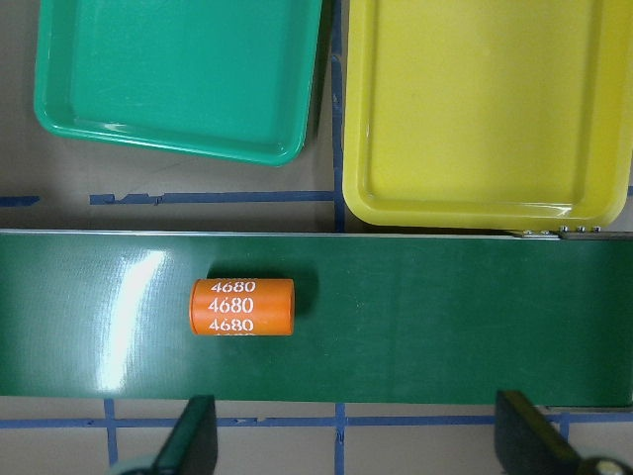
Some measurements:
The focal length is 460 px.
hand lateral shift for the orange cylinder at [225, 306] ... 87mm to the left
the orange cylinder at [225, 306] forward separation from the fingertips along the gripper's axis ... 203mm
